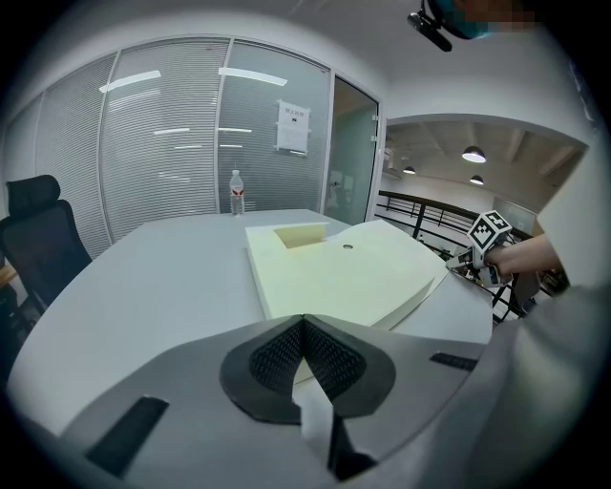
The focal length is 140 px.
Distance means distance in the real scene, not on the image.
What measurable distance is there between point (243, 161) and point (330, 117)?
1.079m

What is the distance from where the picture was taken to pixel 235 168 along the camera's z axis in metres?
1.083

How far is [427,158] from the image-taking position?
2773 mm

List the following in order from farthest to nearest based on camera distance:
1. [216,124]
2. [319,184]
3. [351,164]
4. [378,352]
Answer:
[351,164] → [319,184] → [216,124] → [378,352]

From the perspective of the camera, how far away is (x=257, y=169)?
117.9cm

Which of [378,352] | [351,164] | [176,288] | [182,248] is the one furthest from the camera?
[351,164]

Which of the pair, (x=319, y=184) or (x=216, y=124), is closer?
(x=216, y=124)

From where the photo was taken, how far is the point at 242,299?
0.201 m

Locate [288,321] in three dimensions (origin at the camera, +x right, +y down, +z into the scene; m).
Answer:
(-0.012, 0.053, 0.096)

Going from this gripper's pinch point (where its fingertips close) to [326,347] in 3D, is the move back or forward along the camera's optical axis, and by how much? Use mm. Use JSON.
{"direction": "back", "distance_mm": 32}

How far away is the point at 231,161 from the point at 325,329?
1.393 m

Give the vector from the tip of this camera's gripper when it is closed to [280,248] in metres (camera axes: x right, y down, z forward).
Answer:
(-0.051, -0.050, 0.134)

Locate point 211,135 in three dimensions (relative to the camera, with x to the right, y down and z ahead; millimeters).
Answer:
(-761, -907, 868)

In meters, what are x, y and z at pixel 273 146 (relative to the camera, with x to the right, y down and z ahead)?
(-0.296, -0.930, 1.159)

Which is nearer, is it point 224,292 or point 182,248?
point 224,292

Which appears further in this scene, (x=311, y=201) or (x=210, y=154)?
(x=311, y=201)

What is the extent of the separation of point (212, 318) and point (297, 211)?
817 mm

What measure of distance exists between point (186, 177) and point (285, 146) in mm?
923

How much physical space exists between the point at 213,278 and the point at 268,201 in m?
1.248

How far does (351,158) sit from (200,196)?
2009 millimetres

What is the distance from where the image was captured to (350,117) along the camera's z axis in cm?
159.0

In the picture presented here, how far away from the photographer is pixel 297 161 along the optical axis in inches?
52.25

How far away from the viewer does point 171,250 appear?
0.310m

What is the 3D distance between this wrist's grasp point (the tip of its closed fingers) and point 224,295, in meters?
0.164

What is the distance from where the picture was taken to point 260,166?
118.1 centimetres

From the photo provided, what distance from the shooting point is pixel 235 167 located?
1080 millimetres

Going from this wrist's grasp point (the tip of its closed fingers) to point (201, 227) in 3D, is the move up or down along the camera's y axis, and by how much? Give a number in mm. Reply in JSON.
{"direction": "up", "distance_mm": 131}
